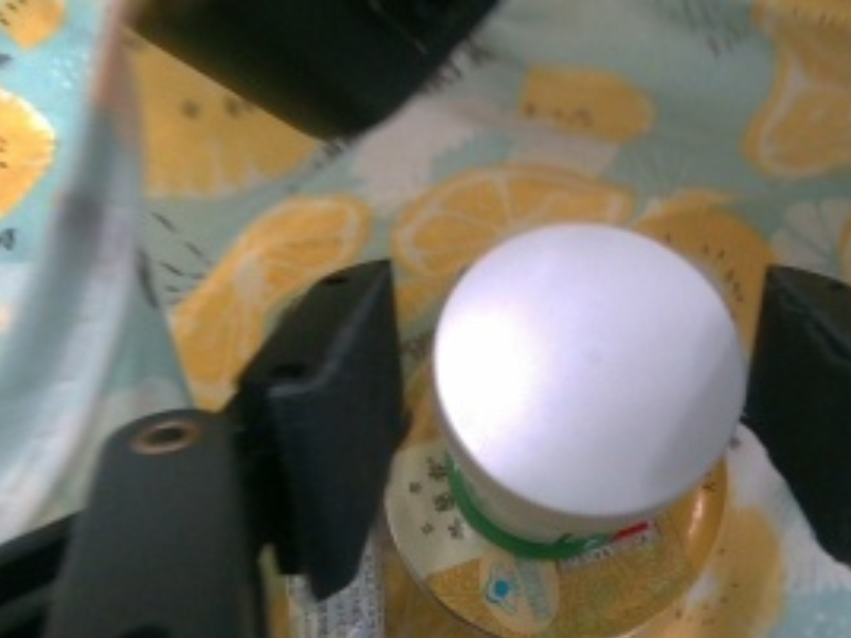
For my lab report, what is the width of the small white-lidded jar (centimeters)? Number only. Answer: 4.0
